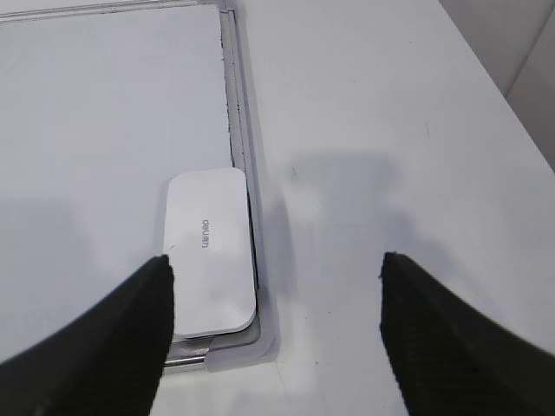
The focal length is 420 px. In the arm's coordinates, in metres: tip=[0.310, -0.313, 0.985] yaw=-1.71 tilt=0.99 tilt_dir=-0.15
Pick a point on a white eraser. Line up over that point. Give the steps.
White eraser: at (210, 250)
Spot straight below the gripper: (266, 385)
Offset right in the picture ≈ -0.037 m
Offset up in the picture ≈ 0.079 m
Picture right, in the arm's axes = (cos(yaw), sin(yaw)) = (cos(-1.71), sin(-1.71)) = (-0.139, -0.990)
Picture up, in the arm's axes = (-sin(yaw), cos(yaw)) = (0.990, -0.139)
Move = offset right × picture right + offset up × picture up = -0.037 × (-0.139, -0.990) + 0.079 × (0.990, -0.139) = (0.083, 0.026) m
Target = tip + move = (0.310, -0.313) + (0.083, 0.026) = (0.393, -0.287) m
Length of the move = √(0.083² + 0.026²) = 0.087 m
Lined up to begin with (within 0.02 m)? 0.087 ≥ 0.02, so no
